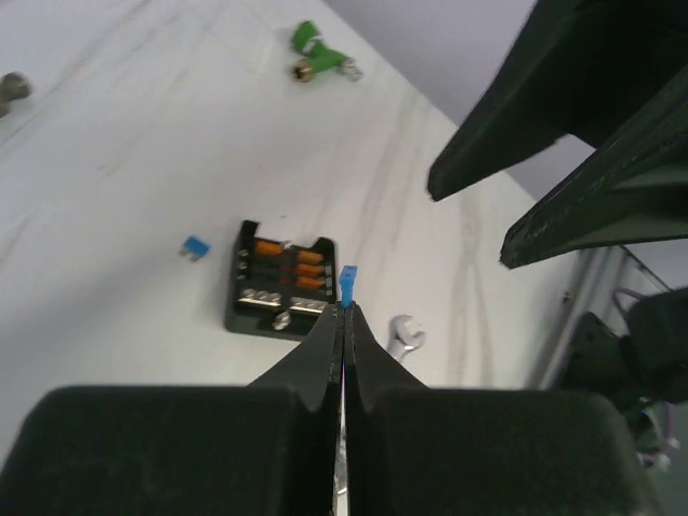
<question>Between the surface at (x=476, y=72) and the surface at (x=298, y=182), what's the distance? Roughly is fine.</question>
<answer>0.37 m</answer>
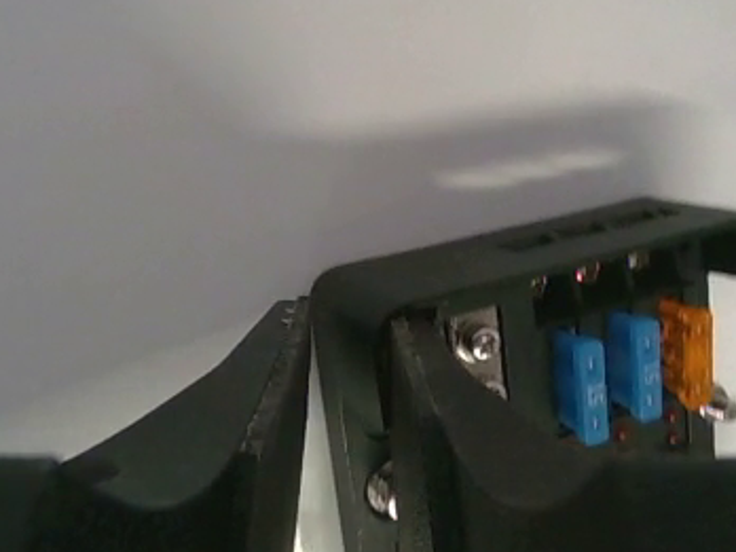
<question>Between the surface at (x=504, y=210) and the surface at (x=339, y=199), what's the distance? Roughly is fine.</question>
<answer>0.04 m</answer>
